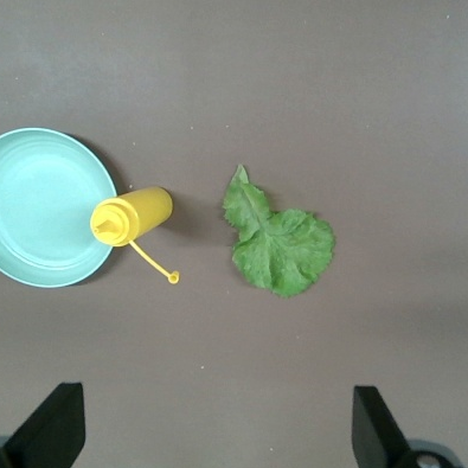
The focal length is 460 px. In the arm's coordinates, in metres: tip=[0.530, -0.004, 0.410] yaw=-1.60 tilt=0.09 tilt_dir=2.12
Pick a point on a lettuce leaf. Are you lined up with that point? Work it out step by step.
Lettuce leaf: at (277, 242)
Where the gripper would land: (266, 224)
Gap right in the picture ≈ 0.015 m
Gap up in the picture ≈ -0.023 m
Picture right, in the arm's axes = (cos(yaw), sin(yaw)) = (cos(-1.60), sin(-1.60)) = (-0.029, -1.000)
Picture up, in the arm's axes = (-sin(yaw), cos(yaw)) = (1.000, -0.029)
Move = gap right · picture right + gap up · picture up = 0.015 · (-0.029, -1.000) + (-0.023) · (1.000, -0.029) = (-0.023, -0.014) m
Target = tip + move = (0.530, -0.004) + (-0.023, -0.014) = (0.507, -0.018) m
Length of the move = √((-0.023)² + (-0.014)²) = 0.027 m
Lined up (within 0.02 m)? 0.027 ≥ 0.02, so no
